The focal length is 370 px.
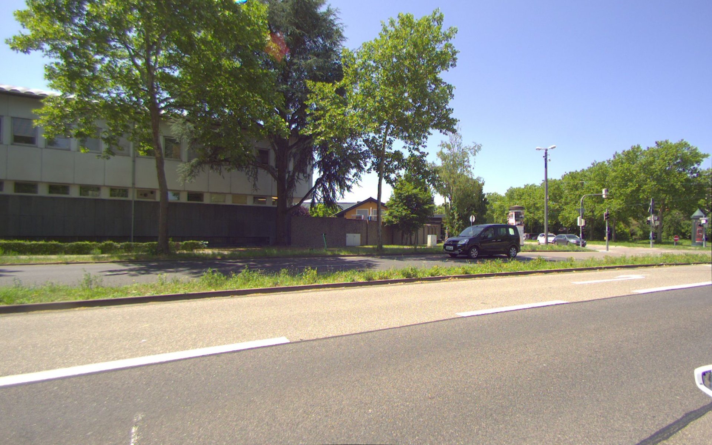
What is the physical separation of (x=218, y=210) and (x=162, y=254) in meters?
11.7

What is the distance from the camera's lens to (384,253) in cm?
1925

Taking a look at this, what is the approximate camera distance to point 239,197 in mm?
27226

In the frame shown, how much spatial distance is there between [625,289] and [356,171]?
17.6m

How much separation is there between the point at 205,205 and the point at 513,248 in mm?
20404

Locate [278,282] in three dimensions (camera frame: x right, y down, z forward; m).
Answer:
(-1.94, 1.32, 8.84)

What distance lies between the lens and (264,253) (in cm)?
1690

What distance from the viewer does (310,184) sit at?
25242 millimetres

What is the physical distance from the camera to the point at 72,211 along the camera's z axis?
72.9ft

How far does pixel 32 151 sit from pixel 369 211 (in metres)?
47.2

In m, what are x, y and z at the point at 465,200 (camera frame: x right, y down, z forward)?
(12.84, -2.83, 43.74)

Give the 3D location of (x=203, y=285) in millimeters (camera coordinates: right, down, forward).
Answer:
(-3395, 1273, 8008)

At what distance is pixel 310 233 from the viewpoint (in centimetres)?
2991

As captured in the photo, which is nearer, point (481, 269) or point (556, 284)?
point (556, 284)

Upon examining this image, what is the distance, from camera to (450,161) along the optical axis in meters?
43.4

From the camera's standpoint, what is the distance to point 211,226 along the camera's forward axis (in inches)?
1030

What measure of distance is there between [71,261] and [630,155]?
246ft

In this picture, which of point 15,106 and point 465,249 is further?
point 15,106

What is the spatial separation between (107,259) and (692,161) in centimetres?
7783

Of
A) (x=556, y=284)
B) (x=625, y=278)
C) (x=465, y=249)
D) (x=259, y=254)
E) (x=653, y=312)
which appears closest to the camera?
(x=653, y=312)

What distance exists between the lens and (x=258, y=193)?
91.4 ft

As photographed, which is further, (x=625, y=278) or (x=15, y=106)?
(x=15, y=106)

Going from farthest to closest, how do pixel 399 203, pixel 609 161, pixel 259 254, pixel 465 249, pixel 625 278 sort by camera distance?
1. pixel 609 161
2. pixel 399 203
3. pixel 465 249
4. pixel 259 254
5. pixel 625 278
